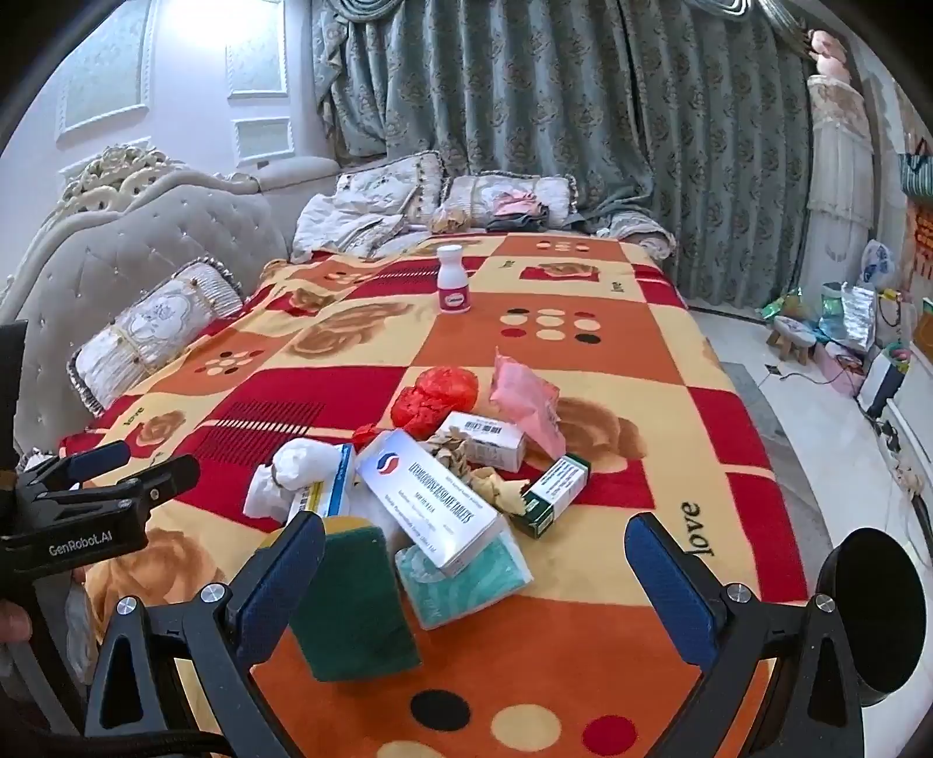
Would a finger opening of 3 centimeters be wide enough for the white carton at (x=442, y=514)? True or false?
False

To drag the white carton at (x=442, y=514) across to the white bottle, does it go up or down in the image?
Up

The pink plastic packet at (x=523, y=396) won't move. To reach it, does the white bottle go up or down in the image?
Down

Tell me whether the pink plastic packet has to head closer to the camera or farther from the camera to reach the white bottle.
Farther

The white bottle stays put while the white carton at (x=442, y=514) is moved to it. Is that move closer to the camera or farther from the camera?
Farther

